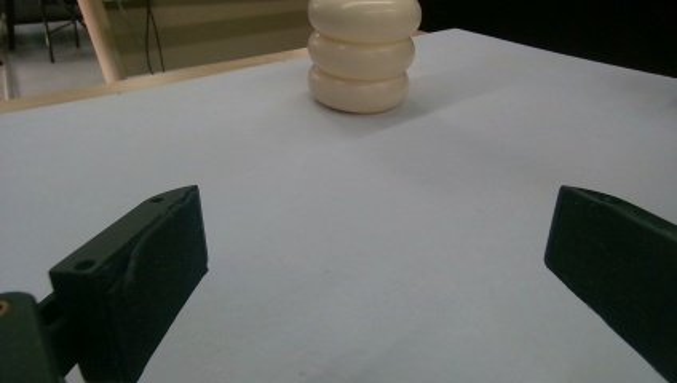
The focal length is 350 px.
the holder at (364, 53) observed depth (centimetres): 30
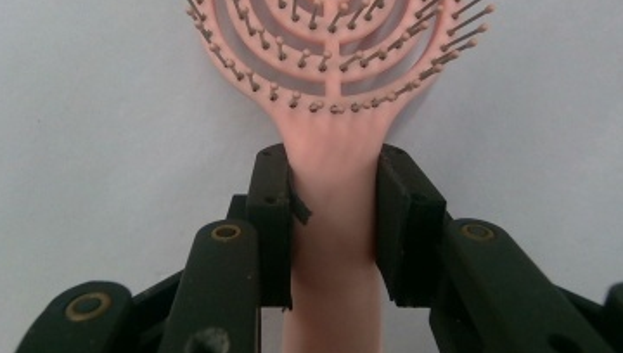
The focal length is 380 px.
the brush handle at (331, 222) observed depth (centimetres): 9
